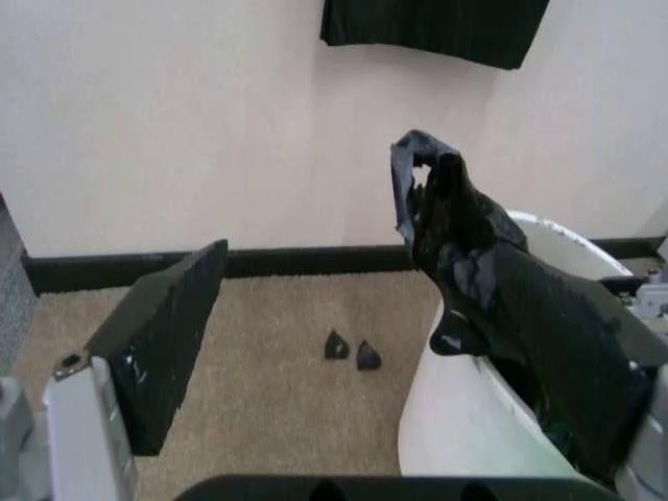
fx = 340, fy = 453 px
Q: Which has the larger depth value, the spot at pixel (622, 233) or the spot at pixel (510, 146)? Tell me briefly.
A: The spot at pixel (622, 233) is farther.
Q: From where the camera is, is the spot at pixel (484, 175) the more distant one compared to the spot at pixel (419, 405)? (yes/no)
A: yes
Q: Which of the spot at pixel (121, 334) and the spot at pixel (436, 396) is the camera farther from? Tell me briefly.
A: The spot at pixel (436, 396) is further.
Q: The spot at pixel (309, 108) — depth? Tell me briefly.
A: 51.7 cm, roughly.
